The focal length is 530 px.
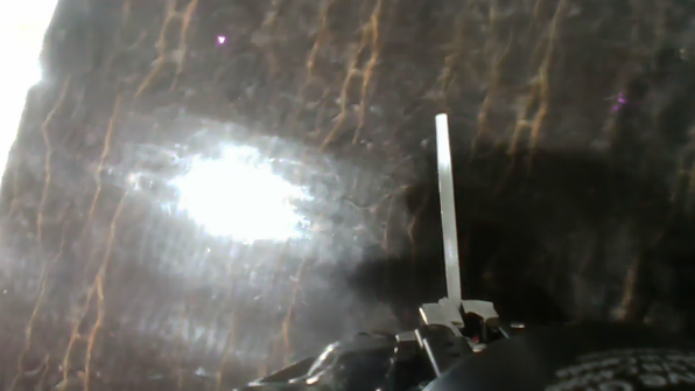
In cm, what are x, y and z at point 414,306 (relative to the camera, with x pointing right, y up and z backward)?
(5.5, -9.1, -43.1)

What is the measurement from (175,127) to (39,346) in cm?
19.6

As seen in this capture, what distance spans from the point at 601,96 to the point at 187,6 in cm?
34.6

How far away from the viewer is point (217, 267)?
42.1 cm

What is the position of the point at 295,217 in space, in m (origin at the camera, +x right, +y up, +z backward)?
(-0.042, -0.018, -0.425)

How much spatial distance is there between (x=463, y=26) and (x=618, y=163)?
0.17m

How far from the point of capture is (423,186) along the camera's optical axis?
17.00 inches

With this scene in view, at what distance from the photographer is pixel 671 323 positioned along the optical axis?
0.45 meters

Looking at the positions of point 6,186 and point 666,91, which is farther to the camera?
point 666,91

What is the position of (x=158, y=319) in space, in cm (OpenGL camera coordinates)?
(-14.8, -9.7, -41.8)

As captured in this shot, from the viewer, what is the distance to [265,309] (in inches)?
16.67

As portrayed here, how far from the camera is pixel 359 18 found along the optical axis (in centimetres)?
42.9

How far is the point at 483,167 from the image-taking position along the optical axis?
0.43 meters

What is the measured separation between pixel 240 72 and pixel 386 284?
206mm

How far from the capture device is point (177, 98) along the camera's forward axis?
0.42 m

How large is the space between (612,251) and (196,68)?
374 mm

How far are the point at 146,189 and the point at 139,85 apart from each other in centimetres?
8.0

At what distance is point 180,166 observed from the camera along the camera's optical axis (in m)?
0.42

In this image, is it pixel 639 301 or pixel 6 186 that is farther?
pixel 639 301

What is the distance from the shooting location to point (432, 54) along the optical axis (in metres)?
0.43
